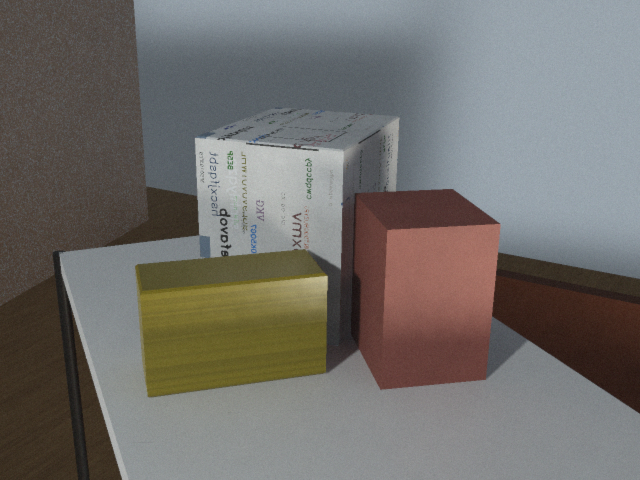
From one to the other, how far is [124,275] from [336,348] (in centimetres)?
15.6

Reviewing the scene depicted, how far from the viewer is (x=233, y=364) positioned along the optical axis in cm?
32.7

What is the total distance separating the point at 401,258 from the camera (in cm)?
31.1

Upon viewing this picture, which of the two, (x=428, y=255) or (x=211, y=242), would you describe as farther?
(x=211, y=242)

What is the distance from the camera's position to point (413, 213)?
1.075ft

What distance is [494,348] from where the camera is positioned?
14.51 inches

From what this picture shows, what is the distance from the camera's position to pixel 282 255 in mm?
346

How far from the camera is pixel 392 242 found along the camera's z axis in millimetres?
308

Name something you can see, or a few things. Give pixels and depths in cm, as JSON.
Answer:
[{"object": "box", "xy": [294, 189], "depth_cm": 35.0}]

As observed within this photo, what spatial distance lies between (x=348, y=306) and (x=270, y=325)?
0.198 feet

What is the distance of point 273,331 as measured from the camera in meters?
0.33

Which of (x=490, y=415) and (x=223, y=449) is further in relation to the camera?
(x=490, y=415)

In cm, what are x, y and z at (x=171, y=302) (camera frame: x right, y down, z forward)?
(-6.1, 2.6, 30.9)

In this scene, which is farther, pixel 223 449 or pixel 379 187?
pixel 379 187

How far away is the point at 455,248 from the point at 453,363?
55mm

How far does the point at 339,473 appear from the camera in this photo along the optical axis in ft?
0.90

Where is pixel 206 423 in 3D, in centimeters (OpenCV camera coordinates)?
(-4.6, 7.4, 30.4)

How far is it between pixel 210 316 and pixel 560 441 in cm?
15.0
